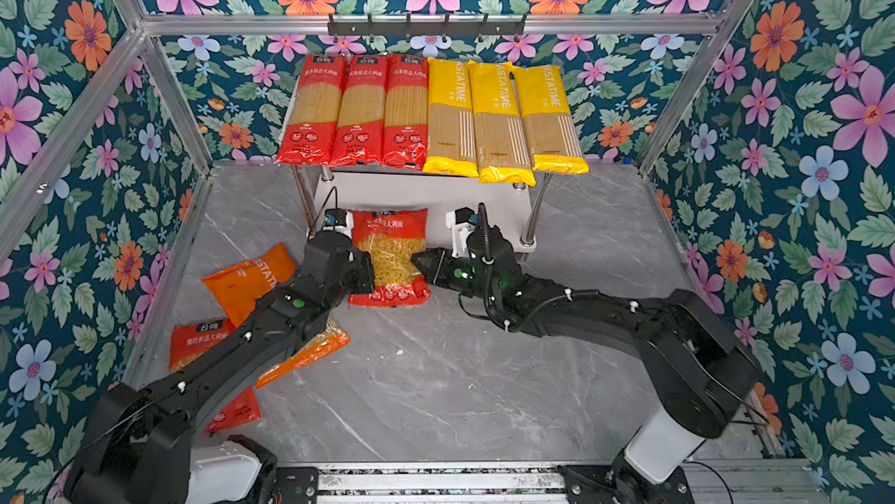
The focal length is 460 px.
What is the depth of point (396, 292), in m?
0.838
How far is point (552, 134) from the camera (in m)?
0.762
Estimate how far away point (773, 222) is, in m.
0.854
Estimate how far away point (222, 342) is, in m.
0.532
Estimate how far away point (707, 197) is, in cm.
103.1
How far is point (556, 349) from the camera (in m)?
0.912
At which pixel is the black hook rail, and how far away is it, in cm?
(371, 29), 93.5 cm
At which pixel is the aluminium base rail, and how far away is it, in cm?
(385, 489), 77.2 cm
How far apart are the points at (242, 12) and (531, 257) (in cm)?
81.2
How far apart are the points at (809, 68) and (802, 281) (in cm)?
36.1
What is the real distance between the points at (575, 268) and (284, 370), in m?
0.670
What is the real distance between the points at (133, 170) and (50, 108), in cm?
24.0
